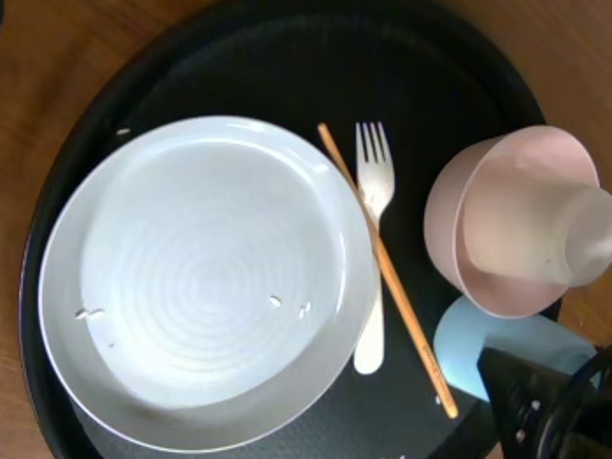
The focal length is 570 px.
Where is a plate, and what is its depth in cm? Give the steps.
Position in the image: (209, 277)
Edge pixels: (62, 379), (348, 189)
Apparent span = sqrt((348 - 62)^2 + (379 - 189)^2) = 343 px
True span ≈ 18.7 cm
Depth = focal length * true span / apparent span = 570 * 18.7 / 343 = 31.1 cm
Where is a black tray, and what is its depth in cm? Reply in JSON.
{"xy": [342, 53], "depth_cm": 32.6}
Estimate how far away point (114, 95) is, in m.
0.271
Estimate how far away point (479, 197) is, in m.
0.341
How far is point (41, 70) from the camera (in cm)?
26.8
